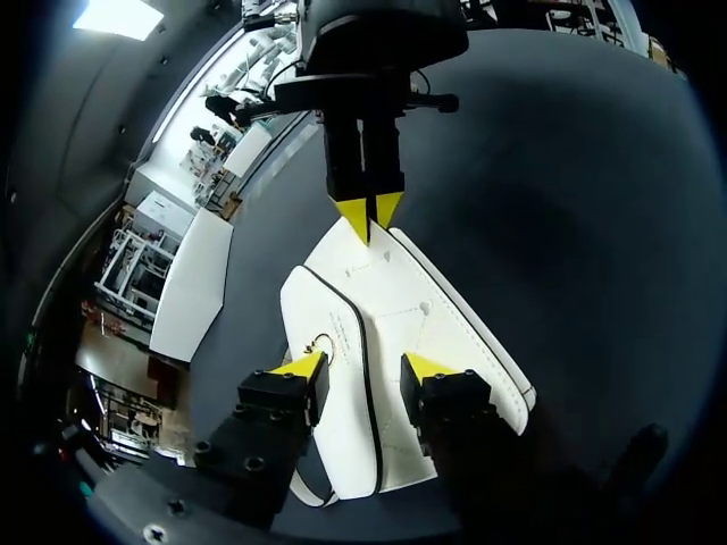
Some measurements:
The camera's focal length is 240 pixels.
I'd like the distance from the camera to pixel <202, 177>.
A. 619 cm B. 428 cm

B. 428 cm

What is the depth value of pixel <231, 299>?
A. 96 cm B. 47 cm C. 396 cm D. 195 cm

B. 47 cm

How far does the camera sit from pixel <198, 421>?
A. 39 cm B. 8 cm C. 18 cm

A. 39 cm

